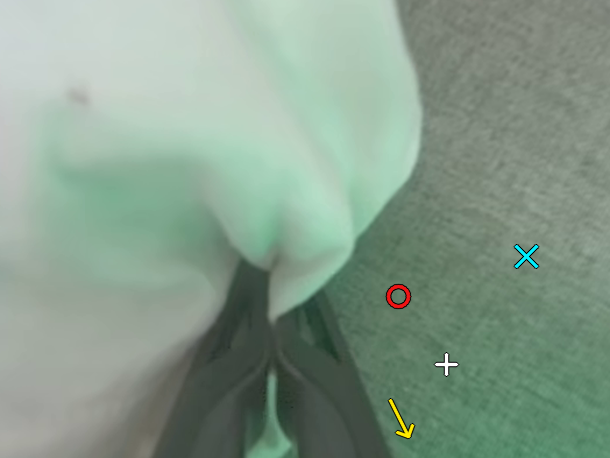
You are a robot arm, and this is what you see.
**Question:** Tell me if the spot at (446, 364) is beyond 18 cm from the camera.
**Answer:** No

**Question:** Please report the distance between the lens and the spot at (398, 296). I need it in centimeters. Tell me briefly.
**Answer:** Close to 10.0 cm.

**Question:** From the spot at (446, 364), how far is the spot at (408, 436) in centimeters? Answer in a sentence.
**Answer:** It's about 1.3 cm.

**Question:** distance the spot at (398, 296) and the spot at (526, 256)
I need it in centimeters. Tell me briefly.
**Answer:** approx 2.2 cm

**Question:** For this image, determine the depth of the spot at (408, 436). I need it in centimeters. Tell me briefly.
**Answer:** Depth: 10.0 cm.

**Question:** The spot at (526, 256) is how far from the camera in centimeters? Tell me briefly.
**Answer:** Estimated at 10.1 cm.

